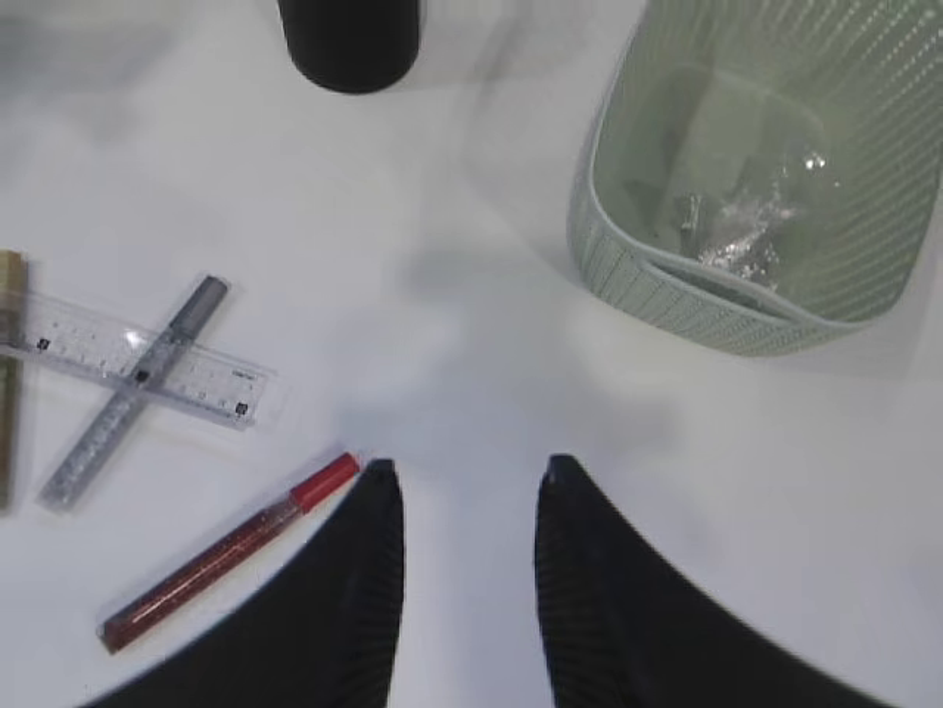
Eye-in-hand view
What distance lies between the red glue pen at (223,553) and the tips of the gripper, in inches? Looks like 9.7 in.
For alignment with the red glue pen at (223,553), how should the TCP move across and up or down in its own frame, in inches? To line the gripper up with the red glue pen at (223,553) in its own frame, it should move 4.2 in left and 6.1 in down.
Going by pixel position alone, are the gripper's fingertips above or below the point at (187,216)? In the photo, the gripper's fingertips are below the point at (187,216).
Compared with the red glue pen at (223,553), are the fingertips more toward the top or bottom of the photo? The fingertips are nearer the top of the photo than the red glue pen at (223,553).
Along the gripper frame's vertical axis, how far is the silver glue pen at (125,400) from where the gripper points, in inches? You'd move 4.2 in down.
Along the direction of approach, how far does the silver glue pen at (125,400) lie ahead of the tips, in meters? 0.213 m or so.
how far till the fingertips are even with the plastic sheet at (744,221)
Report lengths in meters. 0.259 m more.
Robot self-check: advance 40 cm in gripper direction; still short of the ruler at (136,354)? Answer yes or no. No
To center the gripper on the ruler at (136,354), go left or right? Looks like left.
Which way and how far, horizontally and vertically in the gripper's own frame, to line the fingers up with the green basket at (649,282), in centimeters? In the tool frame, pointing the fingers straight at the green basket at (649,282) calls for a shift of 8.7 cm right and 4.6 cm down.
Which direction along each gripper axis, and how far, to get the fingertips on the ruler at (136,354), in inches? The fingertips will meet the ruler at (136,354) after a gripper-frame move of 6.4 in left, 3.6 in down and 9.1 in forward.
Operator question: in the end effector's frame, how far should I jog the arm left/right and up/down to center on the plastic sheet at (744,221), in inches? It's 5.8 in right and 1.3 in down in the gripper's frame.
